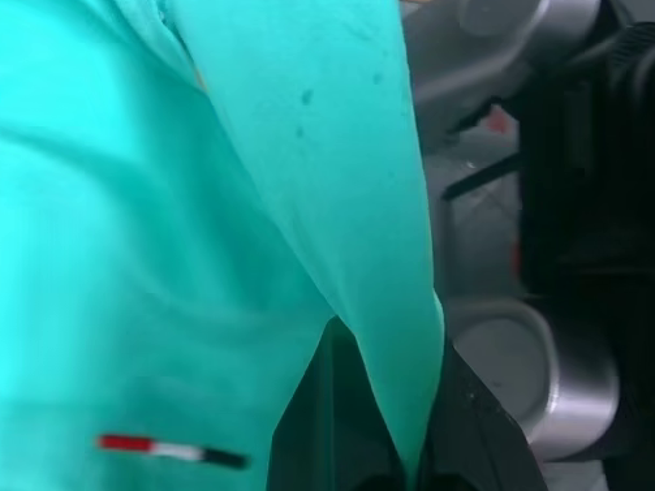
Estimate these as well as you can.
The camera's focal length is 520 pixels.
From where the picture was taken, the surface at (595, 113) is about 25.3 cm away.
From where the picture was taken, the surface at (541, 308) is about 26.9 cm away.
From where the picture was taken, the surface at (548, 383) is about 24.6 cm away.
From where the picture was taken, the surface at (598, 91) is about 25.1 cm away.
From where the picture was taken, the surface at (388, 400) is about 6.7 cm away.
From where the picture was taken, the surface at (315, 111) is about 6.5 cm away.
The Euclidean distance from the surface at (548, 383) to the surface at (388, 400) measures 21.2 cm.
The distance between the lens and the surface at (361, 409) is 6.5 cm.
